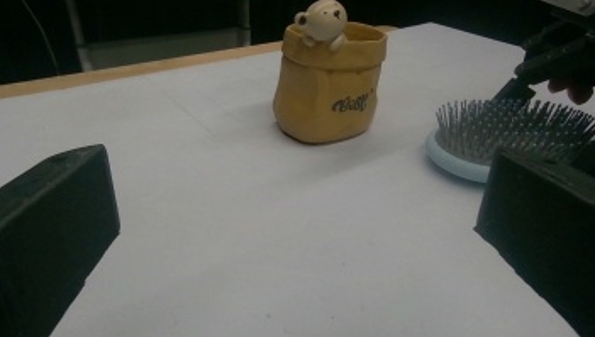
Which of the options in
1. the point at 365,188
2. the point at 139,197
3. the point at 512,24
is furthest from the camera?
the point at 512,24

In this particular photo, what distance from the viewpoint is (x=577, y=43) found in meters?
0.256

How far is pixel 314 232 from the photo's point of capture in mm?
208

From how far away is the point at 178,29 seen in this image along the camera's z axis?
167.1 centimetres

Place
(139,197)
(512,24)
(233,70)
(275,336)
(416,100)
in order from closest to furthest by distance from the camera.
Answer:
(275,336) → (139,197) → (416,100) → (233,70) → (512,24)

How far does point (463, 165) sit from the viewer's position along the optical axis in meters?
0.256

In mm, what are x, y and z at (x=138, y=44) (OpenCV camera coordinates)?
(-700, -542, 1595)

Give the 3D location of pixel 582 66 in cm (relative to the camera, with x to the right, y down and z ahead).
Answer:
(19.1, -6.8, 25.8)

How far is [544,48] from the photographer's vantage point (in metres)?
0.287

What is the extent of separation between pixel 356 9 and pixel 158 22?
0.858m

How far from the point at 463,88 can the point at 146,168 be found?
0.343 m

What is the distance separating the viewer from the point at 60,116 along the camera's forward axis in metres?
0.307

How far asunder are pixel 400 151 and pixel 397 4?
1.473m

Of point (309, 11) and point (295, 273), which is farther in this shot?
point (309, 11)

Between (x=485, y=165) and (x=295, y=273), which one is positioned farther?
(x=485, y=165)

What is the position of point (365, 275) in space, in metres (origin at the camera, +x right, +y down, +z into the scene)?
(0.034, 0.054, 0.185)

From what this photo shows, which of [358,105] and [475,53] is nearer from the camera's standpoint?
[358,105]

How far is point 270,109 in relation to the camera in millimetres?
344

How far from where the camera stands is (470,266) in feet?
0.640

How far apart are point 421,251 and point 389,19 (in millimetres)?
1578

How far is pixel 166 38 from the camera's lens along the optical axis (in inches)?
65.23

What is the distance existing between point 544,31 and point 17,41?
64.04 inches

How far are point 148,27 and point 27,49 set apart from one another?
1.542ft
